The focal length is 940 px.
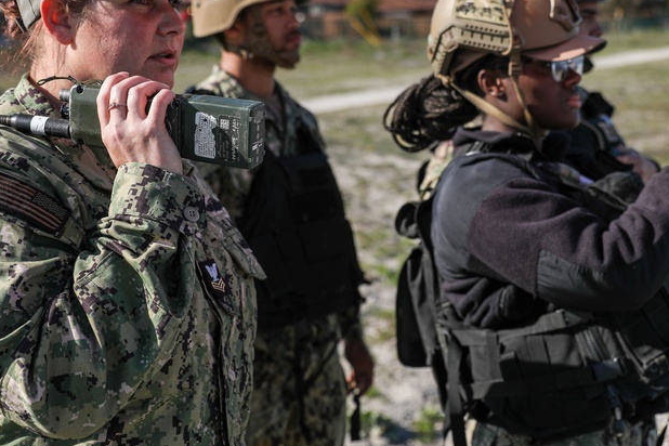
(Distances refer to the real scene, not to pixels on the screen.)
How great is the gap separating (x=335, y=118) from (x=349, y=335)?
1021cm

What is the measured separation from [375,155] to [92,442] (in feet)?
29.6

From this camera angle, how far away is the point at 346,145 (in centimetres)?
1120

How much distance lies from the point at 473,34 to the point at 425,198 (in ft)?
1.56

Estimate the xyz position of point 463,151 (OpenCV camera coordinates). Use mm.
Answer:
(351, -195, 2543)

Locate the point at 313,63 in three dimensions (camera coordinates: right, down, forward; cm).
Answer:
(-66, -496, 2915)

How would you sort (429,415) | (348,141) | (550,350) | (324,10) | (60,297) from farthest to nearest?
(324,10)
(348,141)
(429,415)
(550,350)
(60,297)

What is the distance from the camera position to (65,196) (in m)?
1.68

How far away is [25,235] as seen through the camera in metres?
1.56

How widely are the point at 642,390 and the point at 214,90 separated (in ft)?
6.60

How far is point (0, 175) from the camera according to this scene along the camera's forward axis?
5.24ft

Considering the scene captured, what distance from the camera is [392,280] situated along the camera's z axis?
6.64m

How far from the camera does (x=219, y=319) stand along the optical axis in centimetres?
186

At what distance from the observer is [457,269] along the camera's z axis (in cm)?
246

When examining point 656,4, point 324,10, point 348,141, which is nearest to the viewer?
point 348,141

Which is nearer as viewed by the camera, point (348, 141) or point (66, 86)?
point (66, 86)

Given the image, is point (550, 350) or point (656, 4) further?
point (656, 4)

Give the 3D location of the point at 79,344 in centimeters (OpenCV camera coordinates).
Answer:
(-41, 19, 149)

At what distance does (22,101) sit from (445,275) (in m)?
1.20

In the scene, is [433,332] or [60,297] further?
[433,332]

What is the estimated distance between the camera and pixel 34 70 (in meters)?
1.95

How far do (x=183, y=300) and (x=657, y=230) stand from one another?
1176 millimetres

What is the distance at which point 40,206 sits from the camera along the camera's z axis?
1612 millimetres
